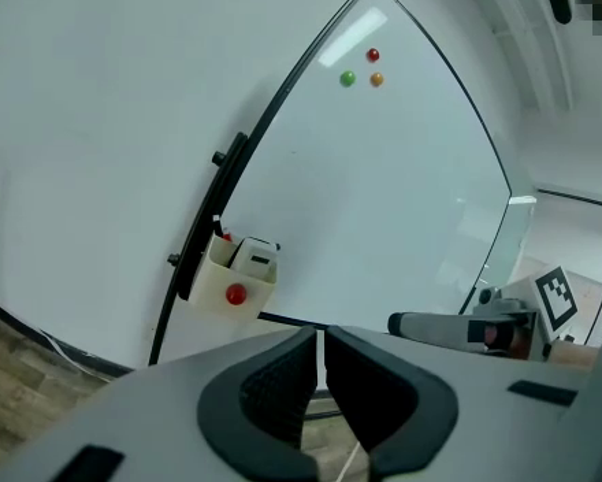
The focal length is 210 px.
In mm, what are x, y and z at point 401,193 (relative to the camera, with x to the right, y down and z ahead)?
(262, -123, 494)

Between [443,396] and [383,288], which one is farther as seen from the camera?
[383,288]

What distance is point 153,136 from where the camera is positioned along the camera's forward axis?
45.3 cm

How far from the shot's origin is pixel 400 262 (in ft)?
1.86

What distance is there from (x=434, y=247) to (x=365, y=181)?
382 mm

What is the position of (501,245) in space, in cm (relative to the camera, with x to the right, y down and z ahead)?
(122.1, 4.5, 94.1)

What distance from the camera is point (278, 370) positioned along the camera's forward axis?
7.1cm

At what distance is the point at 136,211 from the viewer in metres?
0.49

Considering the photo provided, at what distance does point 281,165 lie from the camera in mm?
372

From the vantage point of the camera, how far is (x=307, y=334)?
0.318 ft

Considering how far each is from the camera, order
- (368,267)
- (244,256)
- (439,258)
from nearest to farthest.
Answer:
(244,256), (368,267), (439,258)

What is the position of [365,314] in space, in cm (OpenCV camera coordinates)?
(19.0, 22.0, 57.9)

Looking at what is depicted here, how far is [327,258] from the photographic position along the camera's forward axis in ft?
1.53

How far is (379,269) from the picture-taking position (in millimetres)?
543

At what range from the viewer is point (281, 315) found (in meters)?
0.47

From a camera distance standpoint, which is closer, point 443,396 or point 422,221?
point 443,396

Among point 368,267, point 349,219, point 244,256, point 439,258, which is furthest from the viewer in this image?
point 439,258

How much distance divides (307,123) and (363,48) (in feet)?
0.79

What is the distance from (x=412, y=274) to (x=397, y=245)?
14.8cm

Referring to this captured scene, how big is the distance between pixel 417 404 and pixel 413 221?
58.6cm

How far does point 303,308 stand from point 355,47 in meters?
0.62

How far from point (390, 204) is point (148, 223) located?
2.160 feet

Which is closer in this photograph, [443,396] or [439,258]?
[443,396]
